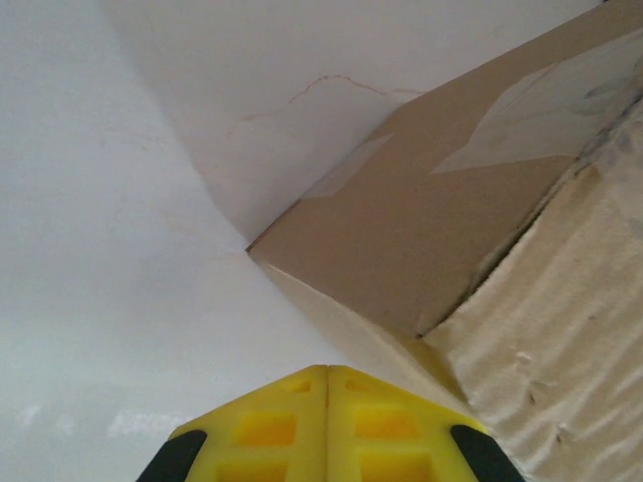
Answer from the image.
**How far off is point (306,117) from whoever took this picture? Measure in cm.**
21.9 centimeters

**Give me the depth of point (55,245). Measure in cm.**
18.6 centimeters

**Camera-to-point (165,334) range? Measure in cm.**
20.4 centimeters

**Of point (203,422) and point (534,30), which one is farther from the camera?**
Point (534,30)

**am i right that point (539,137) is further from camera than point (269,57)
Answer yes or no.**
No

